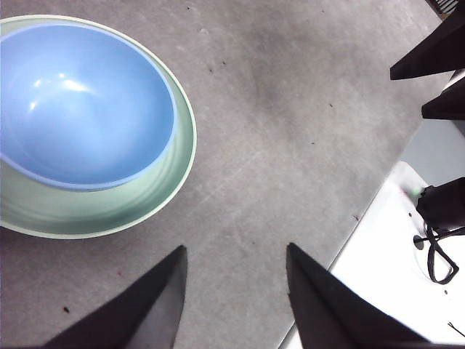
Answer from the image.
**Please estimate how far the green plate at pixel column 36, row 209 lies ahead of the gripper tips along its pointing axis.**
10.3 cm

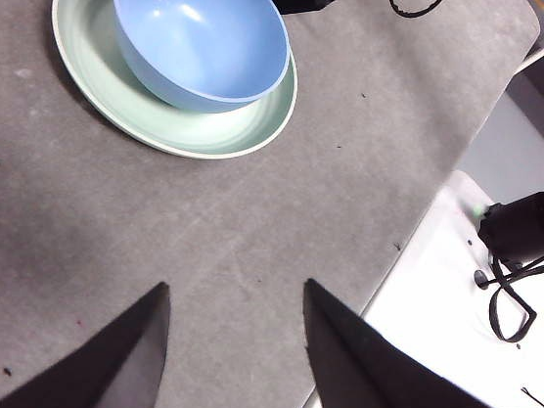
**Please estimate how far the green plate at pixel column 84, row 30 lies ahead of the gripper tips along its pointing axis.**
24.4 cm

